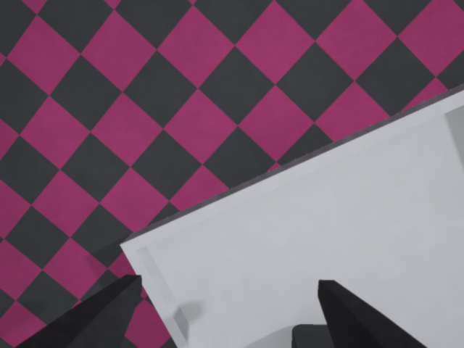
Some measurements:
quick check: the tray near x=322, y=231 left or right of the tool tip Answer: Right
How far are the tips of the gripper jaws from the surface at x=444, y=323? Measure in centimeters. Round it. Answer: 12 centimeters
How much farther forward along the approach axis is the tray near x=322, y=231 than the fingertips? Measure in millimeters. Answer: 30 millimeters
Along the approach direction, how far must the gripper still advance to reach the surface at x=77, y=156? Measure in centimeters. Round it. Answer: 4 centimeters
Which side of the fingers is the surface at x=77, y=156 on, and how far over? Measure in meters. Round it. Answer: 0.07 meters left
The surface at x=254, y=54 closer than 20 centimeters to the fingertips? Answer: Yes
